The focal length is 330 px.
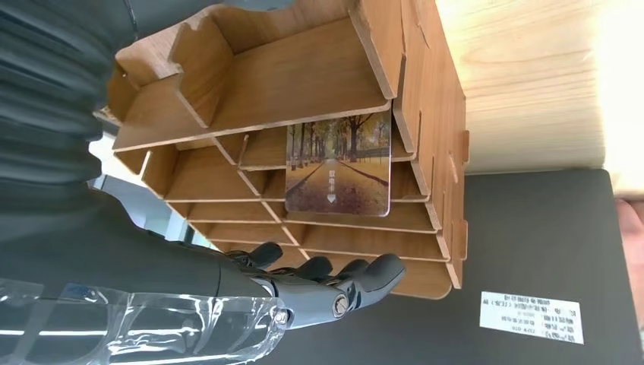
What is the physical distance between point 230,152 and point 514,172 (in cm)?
28.5

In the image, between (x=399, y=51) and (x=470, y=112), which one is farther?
(x=470, y=112)

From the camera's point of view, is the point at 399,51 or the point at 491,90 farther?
the point at 491,90

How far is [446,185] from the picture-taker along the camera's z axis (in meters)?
0.190

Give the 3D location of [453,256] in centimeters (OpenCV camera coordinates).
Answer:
(8.0, 4.2, 19.7)

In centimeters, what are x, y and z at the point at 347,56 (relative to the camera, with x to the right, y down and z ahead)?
(1.3, -6.1, 15.5)

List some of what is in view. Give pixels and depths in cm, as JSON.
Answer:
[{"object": "rack", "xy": [303, 75], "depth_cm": 16.4}, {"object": "room key card", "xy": [339, 169], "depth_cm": 16.3}]

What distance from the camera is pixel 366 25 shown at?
0.107 meters

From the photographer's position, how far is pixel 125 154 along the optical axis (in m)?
0.238

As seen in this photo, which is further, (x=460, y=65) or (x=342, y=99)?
(x=460, y=65)

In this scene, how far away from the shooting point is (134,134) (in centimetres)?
22.2

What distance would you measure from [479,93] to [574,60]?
0.058 metres

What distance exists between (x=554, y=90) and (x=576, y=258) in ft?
0.465

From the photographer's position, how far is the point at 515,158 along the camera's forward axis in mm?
313

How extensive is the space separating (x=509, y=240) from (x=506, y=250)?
0.41 inches

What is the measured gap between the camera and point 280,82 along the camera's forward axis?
0.171 meters

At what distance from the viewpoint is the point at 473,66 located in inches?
8.68

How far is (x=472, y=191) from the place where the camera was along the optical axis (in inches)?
13.25
